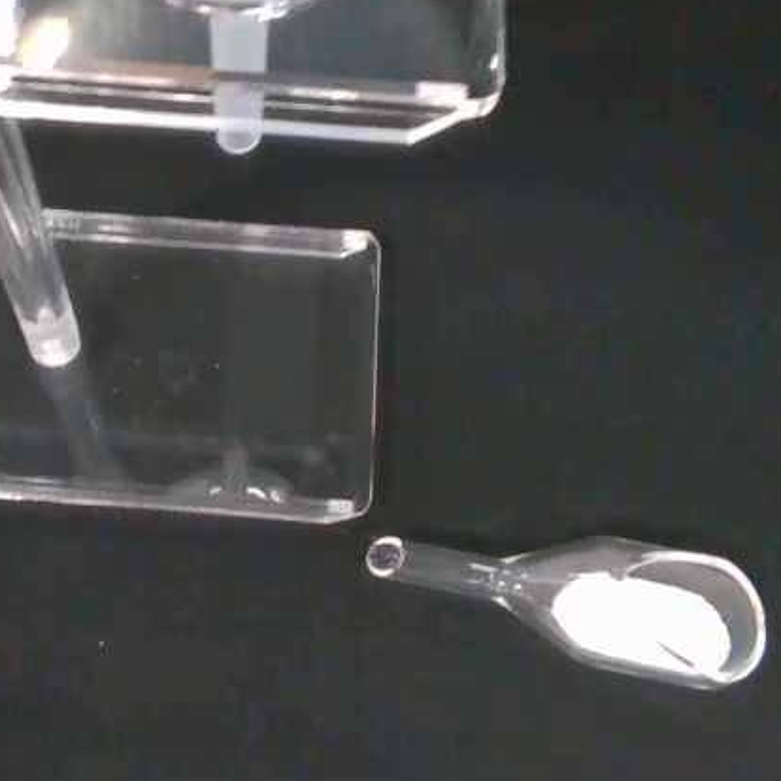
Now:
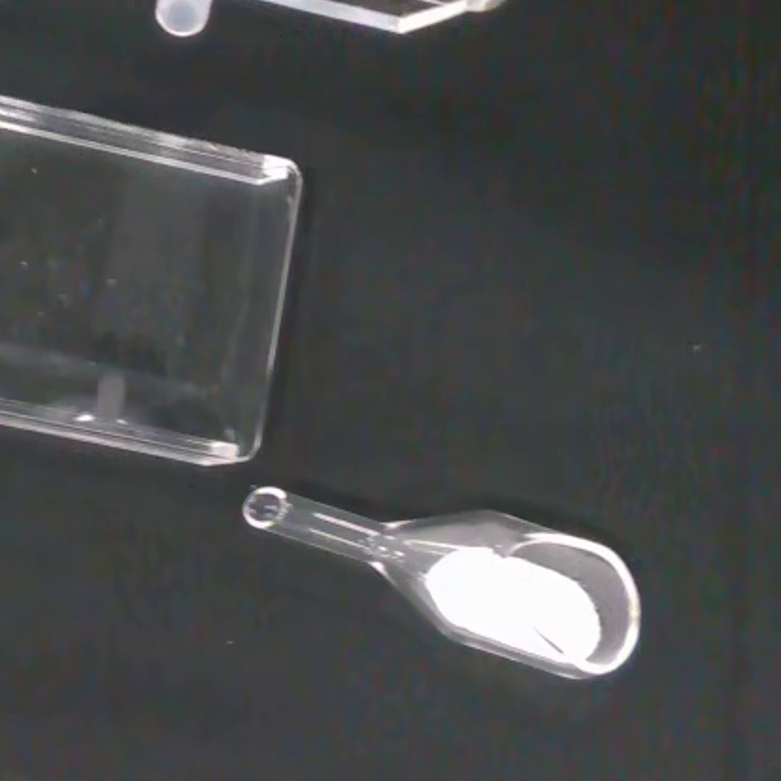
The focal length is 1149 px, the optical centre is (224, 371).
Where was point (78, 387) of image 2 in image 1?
[202, 465]
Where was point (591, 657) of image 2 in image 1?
[723, 667]
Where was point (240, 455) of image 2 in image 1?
[356, 510]
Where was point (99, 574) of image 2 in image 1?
[240, 635]
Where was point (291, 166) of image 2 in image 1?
[369, 237]
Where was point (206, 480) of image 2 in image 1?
[328, 536]
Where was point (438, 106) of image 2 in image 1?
[502, 160]
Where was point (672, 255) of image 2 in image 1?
[751, 268]
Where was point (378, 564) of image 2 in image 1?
[501, 599]
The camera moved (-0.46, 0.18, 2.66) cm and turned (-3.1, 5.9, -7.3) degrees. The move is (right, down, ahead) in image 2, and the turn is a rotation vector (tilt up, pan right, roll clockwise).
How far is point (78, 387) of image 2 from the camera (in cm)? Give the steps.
Match in image 1: (202, 465)
Lens distortion: small
Corrected for the turn = (202, 465) rotated by (3.1, -5.9, 7.3) degrees = (76, 392)
Parallax in y = 392 - 387 = 5 px, too small to triangulate
Estimated depth ≈ 31.6 cm
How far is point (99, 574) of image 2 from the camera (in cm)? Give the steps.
Match in image 1: (240, 635)
Lens distortion: small
Corrected for the turn = (240, 635) rotated by (3.1, -5.9, 7.3) degrees = (93, 564)
Parallax in y = 564 - 574 = -10 px
Pixels from centre = 564 - 371 = 193 px
Depth = (focal length · move down - pixels from centre · move ahead) / parallax = (1149 · 0.18 - 193 · 2.66) / (-10) = (206.82 - 513.38) / (-10) = -306.56 / (-10) = 30.7 cm
